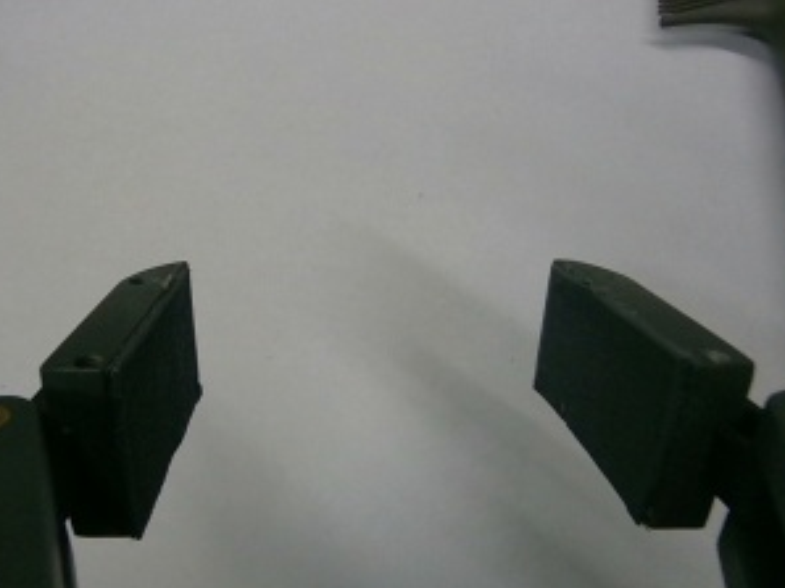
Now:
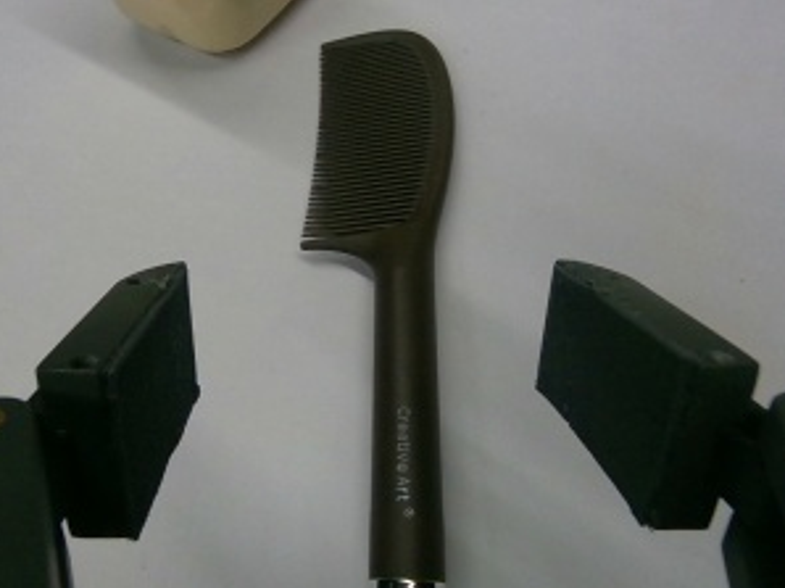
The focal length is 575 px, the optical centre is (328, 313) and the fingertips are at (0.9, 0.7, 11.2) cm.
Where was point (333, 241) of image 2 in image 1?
[702, 12]
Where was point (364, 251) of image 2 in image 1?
[755, 18]
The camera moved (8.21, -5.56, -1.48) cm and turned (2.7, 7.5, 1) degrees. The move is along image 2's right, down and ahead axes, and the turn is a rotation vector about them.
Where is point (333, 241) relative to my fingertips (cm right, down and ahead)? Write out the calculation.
Match in image 1: (702, 12)
Lens distortion: small
Without the rotation = (702, 12) rotated by (-2.7, -7.5, -1) degrees = (592, 60)
Disparity in x = 592 - 333 = 259 px
Pixels from centre = 592 - 328 = 264 px
Depth = (focal length · move right - pixels from centre · move ahead) / disparity = (575 · 8.21 - 264 · (-1.48)) / 259 = (4720.75 - (-390.72)) / 259 = 5111.47 / 259 = 19.7 cm
Right of the camera = (x - centre x) · depth / focal length = (333 - 328) · 19.7 / 575 = 0.2 cm
Down from the camera = (y - centre y) · depth / focal length = (241 - 313) · 19.7 / 575 = -2.5 cm
From the fingertips = (right, down, depth) - fingertips = (0.2, -2.5, 19.7) - (0.9, 0.7, 11.2) = (-0.7, -3.2, 8.5) cm
Between the fingers? no
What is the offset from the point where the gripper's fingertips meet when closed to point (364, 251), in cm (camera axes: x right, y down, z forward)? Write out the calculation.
Match in image 1: (755, 18)
Lens distortion: small
Without the rotation = (755, 18) rotated by (-2.7, -7.5, -1) degrees = (636, 67)
Disparity in x = 636 - 364 = 272 px
Pixels from centre = 636 - 328 = 308 px
Depth = (focal length · move right - pixels from centre · move ahead) / disparity = (575 · 8.21 - 308 · (-1.48)) / 272 = (4720.75 - (-455.84)) / 272 = 5176.59 / 272 = 19.0 cm
Right of the camera = (x - centre x) · depth / focal length = (364 - 328) · 19.0 / 575 = 1.2 cm
Down from the camera = (y - centre y) · depth / focal length = (251 - 313) · 19.0 / 575 = -2.0 cm
From the fingertips = (right, down, depth) - fingertips = (1.2, -2.0, 19.0) - (0.9, 0.7, 11.2) = (0.3, -2.7, 7.8) cm
Between the fingers? no
